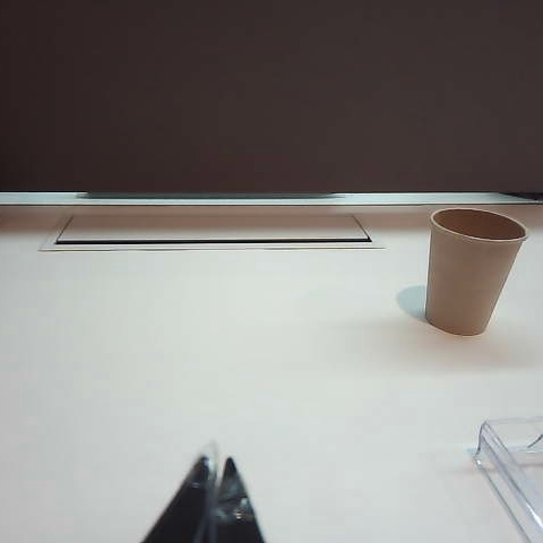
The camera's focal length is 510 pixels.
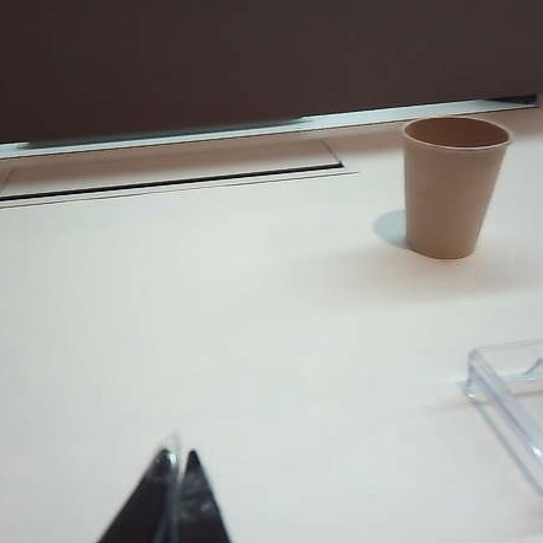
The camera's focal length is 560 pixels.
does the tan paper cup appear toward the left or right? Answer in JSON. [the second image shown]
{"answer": "right"}

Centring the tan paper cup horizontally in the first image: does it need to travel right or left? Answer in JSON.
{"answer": "left"}

